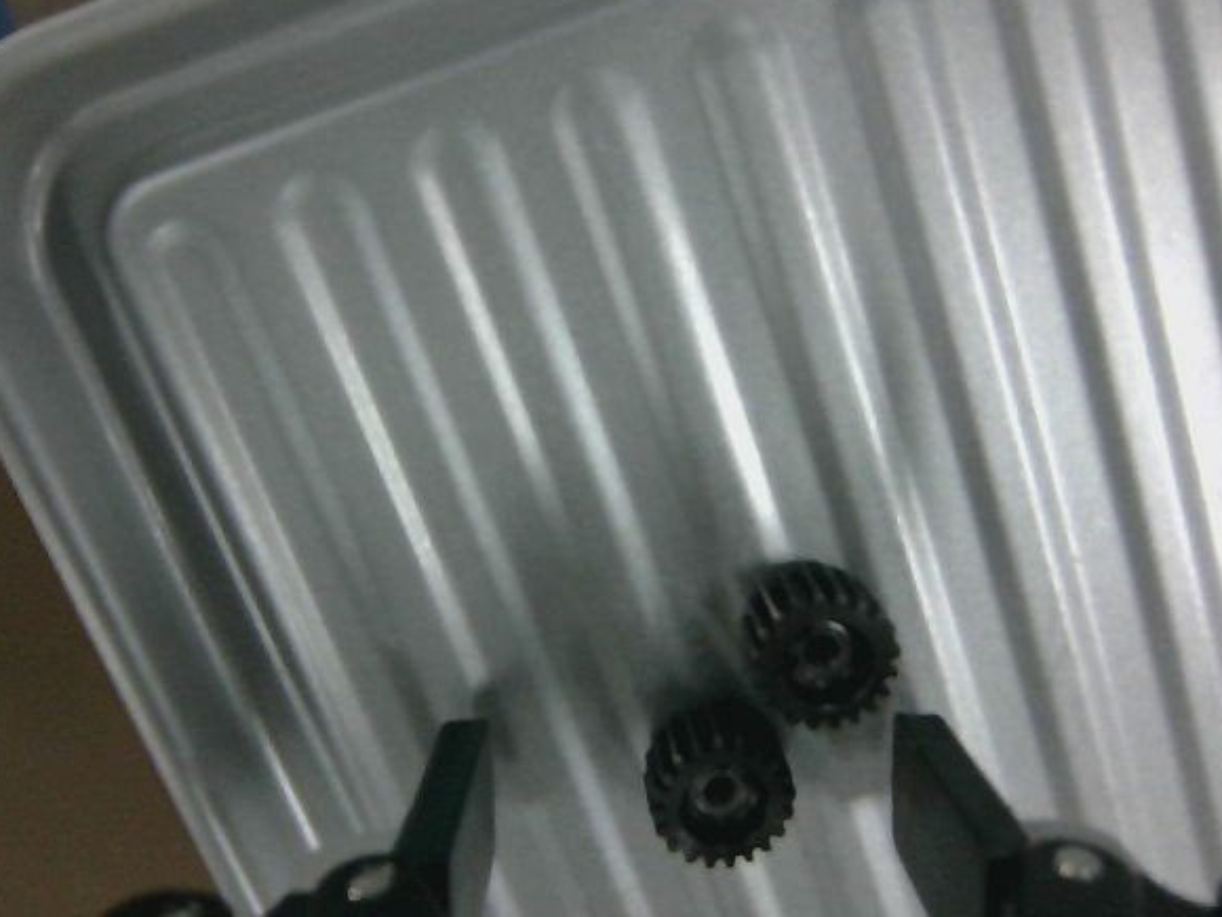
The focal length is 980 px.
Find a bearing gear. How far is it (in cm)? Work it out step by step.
Pixel: (820, 641)
Edges: (801, 561), (841, 721)
Size in the image = sqrt((841 - 801)**2 + (721 - 561)**2) = 165 px
Physical size ~ 2.3 cm
Depth = focal length * physical size / size in the image = 980 * 2.3 / 165 = 13.7 cm
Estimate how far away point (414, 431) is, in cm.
14.1
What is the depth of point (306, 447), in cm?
14.2
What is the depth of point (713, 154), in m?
0.133
